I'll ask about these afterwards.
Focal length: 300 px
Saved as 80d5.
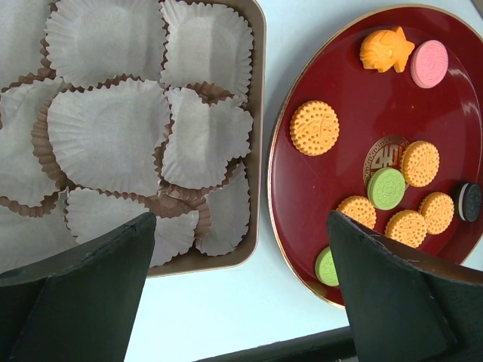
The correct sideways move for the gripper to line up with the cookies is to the right.
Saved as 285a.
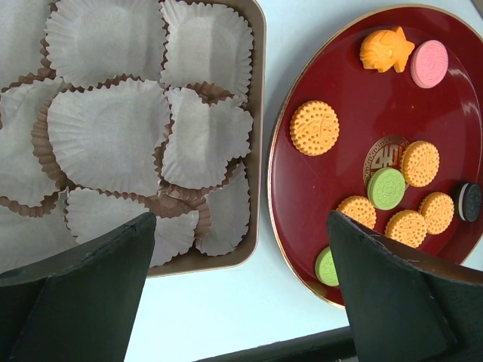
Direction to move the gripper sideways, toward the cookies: right.
